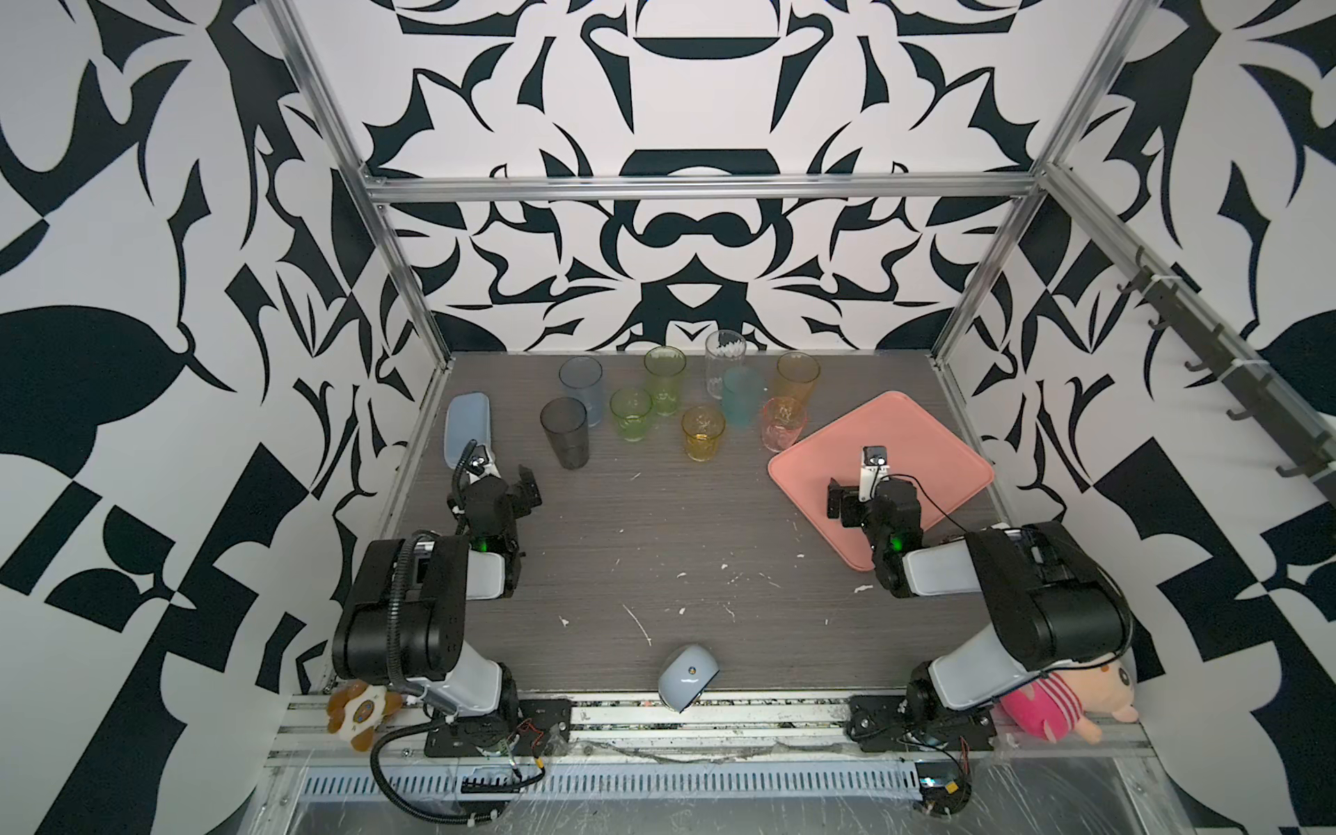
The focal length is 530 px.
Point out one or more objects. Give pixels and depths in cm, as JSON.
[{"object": "tall green glass", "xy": [664, 365], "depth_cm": 103.9}, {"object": "grey computer mouse", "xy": [689, 670], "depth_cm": 71.4}, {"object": "tall amber glass", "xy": [797, 373], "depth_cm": 102.3}, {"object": "teal dimpled tumbler", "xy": [744, 392], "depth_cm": 106.9}, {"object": "short green glass", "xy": [627, 402], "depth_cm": 102.8}, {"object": "clear tall glass", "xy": [724, 348], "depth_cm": 118.5}]
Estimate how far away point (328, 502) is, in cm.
88.3
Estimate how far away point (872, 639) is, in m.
0.83
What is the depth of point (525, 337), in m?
1.26
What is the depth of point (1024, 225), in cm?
100.2
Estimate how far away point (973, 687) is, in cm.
59.1
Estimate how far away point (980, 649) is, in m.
0.57
